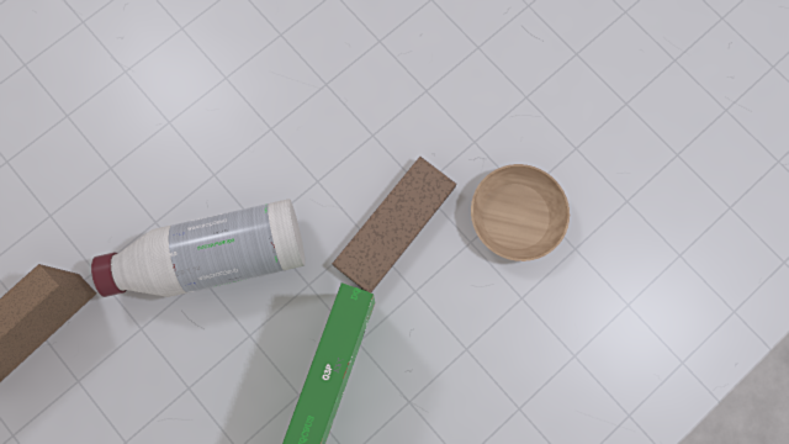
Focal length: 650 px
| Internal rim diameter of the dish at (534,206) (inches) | 2.8 |
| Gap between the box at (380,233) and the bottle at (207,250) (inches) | 0.8 |
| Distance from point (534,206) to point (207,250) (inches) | 9.6 |
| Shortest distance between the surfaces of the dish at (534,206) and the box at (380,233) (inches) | 0.6 |
